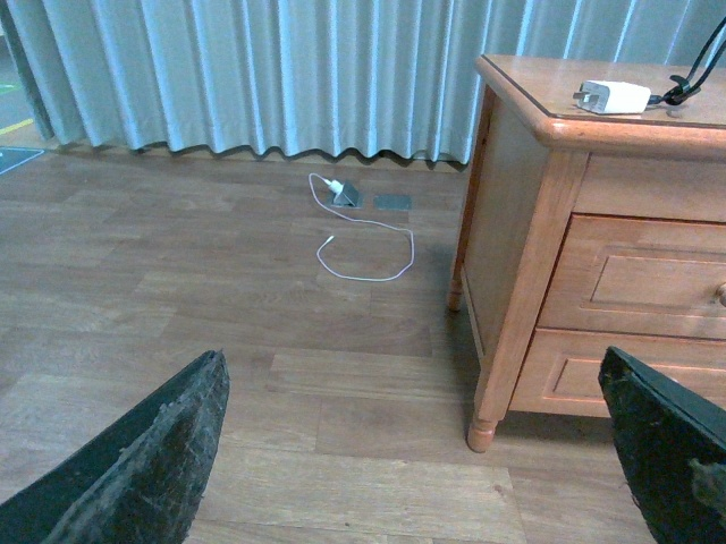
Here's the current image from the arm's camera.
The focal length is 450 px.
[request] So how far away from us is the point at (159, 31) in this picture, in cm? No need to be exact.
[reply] From where the picture was taken, the point at (159, 31) is about 151 centimeters away.
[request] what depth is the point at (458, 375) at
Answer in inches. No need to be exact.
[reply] The z-distance from the camera to the point at (458, 375) is 33 inches.
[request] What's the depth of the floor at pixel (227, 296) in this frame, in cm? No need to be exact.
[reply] From the lens, the floor at pixel (227, 296) is about 101 centimeters away.
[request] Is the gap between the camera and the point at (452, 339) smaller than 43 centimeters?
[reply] no
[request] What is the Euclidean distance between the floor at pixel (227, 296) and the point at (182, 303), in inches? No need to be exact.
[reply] Between the floor at pixel (227, 296) and the point at (182, 303), the distance is 4 inches.
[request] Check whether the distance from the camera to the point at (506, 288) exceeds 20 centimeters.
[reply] yes
